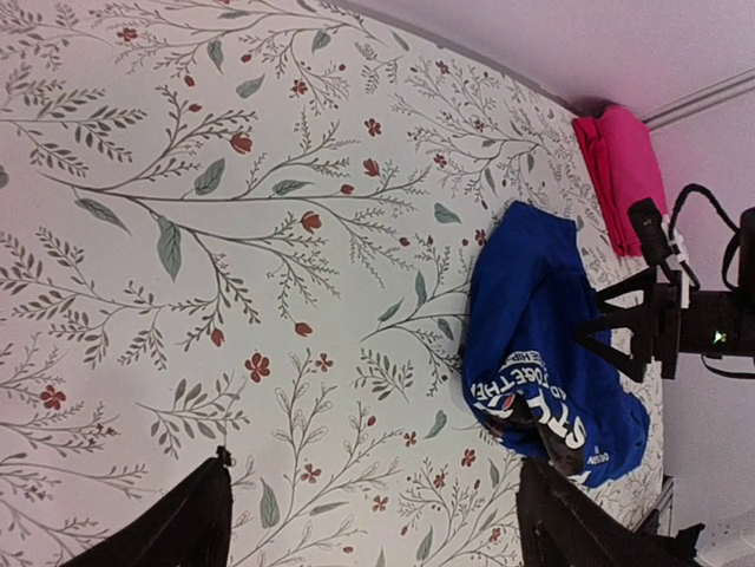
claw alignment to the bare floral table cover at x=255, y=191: 8.0cm left; 2.9cm up
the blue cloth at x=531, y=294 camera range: 35.4cm
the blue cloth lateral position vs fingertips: 14.5cm right
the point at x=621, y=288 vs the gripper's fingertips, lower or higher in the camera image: higher
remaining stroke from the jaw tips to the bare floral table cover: 19.4cm
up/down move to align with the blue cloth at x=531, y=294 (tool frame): 7.9cm down
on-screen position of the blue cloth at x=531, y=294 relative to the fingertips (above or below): above
